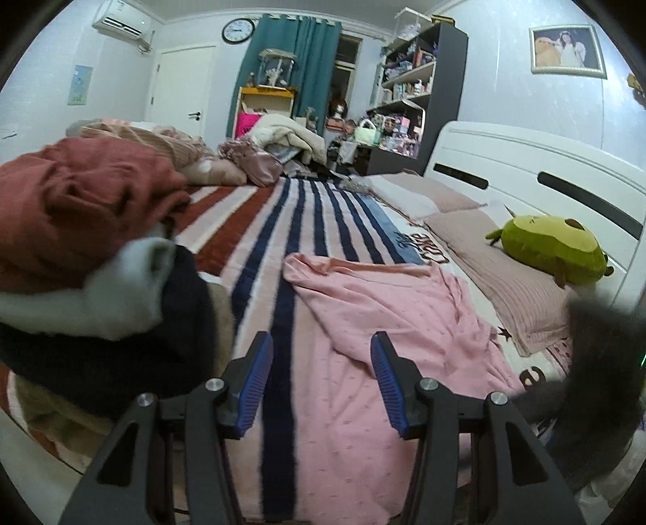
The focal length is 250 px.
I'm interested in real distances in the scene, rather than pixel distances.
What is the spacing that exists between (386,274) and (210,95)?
322.1cm

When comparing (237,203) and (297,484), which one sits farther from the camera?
(237,203)

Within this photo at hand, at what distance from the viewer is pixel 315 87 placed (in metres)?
2.328

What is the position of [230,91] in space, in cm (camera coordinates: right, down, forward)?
(-113.0, -223.3, 230.2)

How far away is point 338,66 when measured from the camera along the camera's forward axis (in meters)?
2.353

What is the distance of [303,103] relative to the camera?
2.414 metres

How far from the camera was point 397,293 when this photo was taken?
1.498ft

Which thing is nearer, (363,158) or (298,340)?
(298,340)

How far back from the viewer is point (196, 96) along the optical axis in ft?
7.364

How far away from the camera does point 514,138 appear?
0.770 metres

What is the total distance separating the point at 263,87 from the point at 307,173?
1406 millimetres

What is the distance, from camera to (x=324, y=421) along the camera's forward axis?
0.210 metres

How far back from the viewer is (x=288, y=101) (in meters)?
2.352

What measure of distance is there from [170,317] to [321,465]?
0.178 meters

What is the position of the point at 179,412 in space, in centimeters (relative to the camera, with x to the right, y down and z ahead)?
(-4.5, 4.4, 5.9)

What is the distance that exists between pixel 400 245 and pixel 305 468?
65.1cm

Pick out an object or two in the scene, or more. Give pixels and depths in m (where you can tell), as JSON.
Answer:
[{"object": "pillows", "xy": [505, 275], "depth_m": 0.496}, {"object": "white headboard", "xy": [525, 178]}, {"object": "striped blanket", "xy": [283, 226], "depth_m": 0.683}, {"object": "bookshelf", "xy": [420, 97], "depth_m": 1.403}, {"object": "green plush toy", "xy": [553, 250]}]

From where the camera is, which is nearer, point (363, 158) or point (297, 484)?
point (297, 484)
